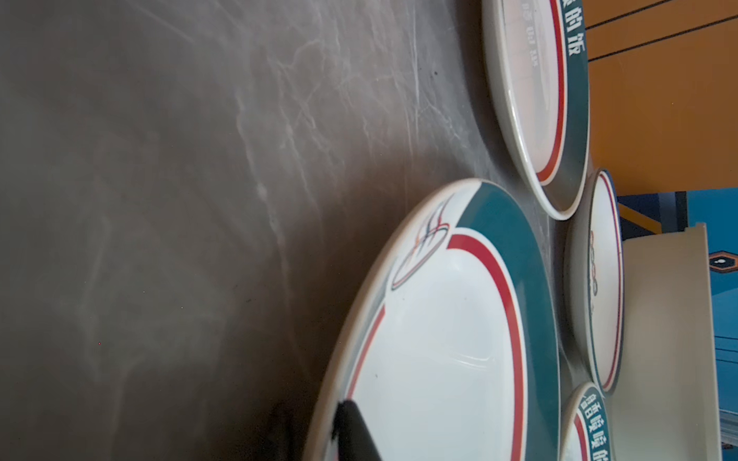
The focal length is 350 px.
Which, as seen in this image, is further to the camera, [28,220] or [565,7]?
[565,7]

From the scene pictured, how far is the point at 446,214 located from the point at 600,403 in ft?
0.94

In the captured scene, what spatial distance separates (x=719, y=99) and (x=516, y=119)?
394mm

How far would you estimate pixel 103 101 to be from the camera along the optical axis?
0.06 meters

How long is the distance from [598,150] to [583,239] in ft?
0.86

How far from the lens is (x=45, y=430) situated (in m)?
0.06

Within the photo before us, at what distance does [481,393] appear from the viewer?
0.607 ft

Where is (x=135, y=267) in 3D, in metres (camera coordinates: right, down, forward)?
(-0.049, 0.007, 0.067)

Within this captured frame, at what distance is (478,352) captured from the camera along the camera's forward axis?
0.593ft

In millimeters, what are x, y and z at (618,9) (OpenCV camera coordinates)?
(247, -210, 395)

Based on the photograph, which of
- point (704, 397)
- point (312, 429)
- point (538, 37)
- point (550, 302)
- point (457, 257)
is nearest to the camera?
point (312, 429)

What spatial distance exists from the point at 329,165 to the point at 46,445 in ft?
0.30

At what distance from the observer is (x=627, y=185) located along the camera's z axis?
536 mm

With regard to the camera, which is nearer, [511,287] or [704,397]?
[511,287]

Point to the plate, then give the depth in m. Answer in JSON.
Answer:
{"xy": [438, 347], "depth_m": 0.153}

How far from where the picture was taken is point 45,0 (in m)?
0.06

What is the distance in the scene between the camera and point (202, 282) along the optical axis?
79 mm

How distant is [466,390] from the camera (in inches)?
6.83
